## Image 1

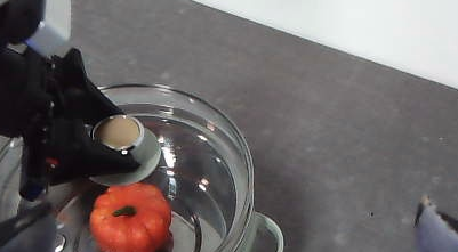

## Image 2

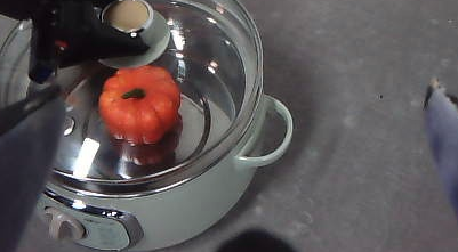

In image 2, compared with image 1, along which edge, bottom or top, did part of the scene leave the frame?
Top.

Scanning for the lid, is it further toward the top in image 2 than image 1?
Yes.

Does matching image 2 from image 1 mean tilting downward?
Yes.

